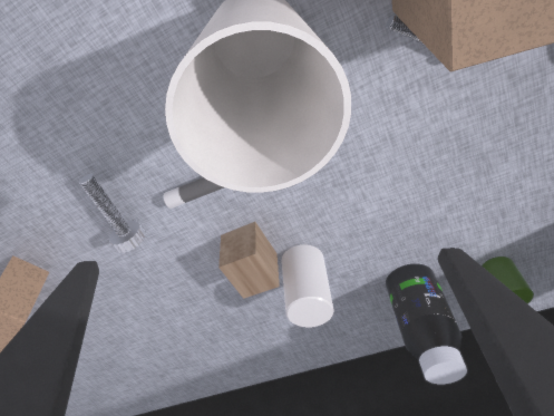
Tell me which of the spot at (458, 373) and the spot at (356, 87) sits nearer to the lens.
The nearer one is the spot at (356, 87).

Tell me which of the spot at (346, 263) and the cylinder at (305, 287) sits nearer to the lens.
The nearer one is the cylinder at (305, 287).

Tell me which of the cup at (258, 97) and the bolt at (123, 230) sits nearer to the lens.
The nearer one is the cup.

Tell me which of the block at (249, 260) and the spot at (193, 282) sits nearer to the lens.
The nearer one is the block at (249, 260).

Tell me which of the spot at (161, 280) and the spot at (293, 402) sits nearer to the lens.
The nearer one is the spot at (161, 280).

